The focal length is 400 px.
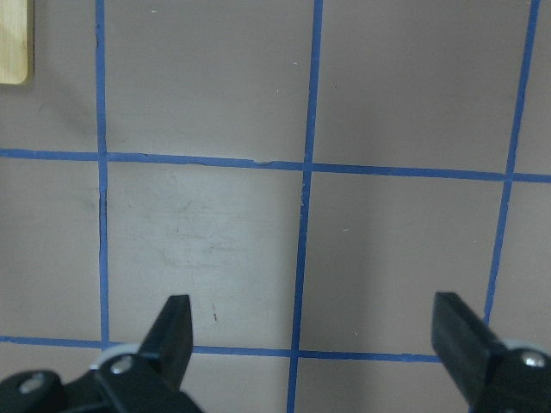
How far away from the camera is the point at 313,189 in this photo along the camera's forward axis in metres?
0.478

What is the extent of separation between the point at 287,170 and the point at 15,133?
31.7 centimetres

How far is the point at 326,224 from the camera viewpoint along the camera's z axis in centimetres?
48.6

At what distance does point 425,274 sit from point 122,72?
1.409 ft

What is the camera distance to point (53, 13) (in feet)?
1.452

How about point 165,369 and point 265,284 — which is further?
point 265,284

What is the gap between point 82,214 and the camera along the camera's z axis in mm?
480

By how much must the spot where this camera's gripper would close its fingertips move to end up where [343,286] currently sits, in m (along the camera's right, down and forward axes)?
(0.065, 0.062, 0.340)

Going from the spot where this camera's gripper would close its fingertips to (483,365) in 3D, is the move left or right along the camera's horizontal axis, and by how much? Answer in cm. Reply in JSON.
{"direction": "right", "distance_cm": 4.3}

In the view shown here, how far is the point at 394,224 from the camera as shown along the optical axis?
0.486m

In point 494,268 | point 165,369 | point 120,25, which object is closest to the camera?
point 165,369

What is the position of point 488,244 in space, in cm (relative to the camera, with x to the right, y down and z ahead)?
(25.2, 4.9, 49.2)

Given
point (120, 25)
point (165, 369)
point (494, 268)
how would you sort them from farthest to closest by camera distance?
point (494, 268) > point (120, 25) > point (165, 369)

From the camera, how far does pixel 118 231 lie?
0.484 meters

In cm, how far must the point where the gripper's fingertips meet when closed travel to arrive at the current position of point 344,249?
33.8

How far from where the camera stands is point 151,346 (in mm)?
110

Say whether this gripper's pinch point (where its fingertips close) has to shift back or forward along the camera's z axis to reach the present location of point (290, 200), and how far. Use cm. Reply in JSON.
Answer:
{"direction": "forward", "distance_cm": 32.1}

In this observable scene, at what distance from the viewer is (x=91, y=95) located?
457mm

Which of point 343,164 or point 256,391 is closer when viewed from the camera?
point 343,164

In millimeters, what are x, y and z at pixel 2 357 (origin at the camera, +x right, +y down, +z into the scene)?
(-357, 194, 509)

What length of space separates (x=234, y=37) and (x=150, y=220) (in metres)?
0.234

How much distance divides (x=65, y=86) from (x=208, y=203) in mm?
208

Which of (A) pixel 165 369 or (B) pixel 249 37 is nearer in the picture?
(A) pixel 165 369

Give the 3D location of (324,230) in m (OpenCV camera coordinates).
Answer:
(0.050, 0.030, 0.487)

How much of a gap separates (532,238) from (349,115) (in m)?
0.271

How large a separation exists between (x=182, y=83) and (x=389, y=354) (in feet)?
1.370

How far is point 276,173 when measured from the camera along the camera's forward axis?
47.5 centimetres
